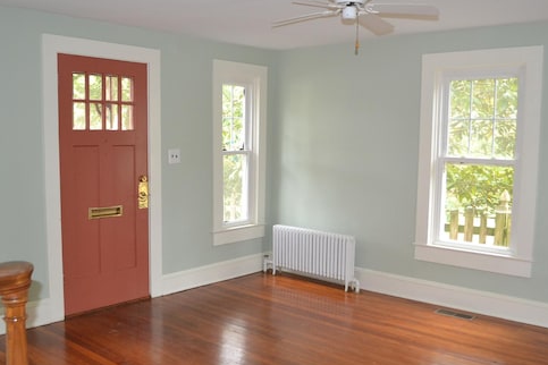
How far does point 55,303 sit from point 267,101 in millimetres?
2888

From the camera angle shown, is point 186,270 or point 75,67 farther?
point 186,270

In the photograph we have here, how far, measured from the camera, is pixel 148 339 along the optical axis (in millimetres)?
3984

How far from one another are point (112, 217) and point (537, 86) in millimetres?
3516

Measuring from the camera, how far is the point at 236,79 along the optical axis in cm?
562

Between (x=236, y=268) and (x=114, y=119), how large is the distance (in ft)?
6.66

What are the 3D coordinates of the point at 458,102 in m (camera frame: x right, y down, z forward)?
(1.57, -0.68, 4.80)

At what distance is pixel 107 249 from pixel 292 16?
2.39 m

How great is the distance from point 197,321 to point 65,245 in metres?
1.19

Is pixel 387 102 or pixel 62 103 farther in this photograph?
pixel 387 102

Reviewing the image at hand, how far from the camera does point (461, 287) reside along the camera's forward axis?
4.79 meters

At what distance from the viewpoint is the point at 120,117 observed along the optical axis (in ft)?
15.3

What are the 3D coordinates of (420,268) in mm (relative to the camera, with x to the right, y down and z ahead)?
(1310, 768, 5015)

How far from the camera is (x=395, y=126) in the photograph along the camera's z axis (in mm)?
5091

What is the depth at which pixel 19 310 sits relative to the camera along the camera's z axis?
1.29 m

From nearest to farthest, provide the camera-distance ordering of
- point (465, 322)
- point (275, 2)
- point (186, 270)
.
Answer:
point (275, 2) < point (465, 322) < point (186, 270)

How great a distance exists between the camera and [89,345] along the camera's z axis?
386cm

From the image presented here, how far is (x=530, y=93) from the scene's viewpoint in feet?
14.2

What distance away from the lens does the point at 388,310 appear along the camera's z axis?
4.74 metres

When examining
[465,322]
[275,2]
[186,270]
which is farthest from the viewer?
[186,270]

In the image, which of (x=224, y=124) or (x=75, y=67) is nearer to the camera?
(x=75, y=67)

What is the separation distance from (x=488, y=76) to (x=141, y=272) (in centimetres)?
336

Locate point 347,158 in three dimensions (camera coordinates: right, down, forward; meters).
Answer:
(0.71, -0.24, 5.44)
